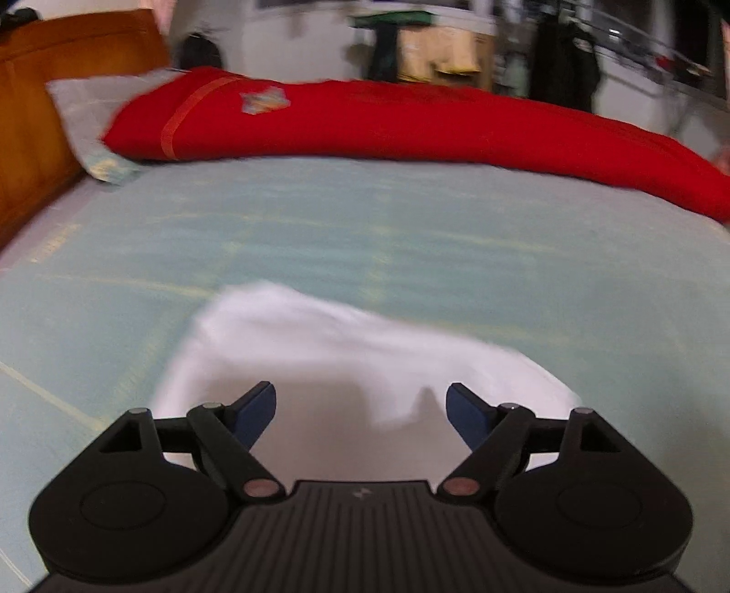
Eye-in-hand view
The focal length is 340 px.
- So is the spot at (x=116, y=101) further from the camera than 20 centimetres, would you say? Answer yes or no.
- Yes.
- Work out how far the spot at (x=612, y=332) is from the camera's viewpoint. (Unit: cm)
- ~24.4 centimetres.
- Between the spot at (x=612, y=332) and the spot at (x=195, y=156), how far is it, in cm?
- ~74.4 centimetres.
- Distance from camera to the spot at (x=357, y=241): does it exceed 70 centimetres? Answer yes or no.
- No.
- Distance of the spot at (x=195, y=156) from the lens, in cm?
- ~58.9 centimetres.
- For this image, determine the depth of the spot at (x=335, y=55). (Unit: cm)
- ~176.3 centimetres.
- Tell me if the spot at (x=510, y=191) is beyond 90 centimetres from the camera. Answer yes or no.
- No.
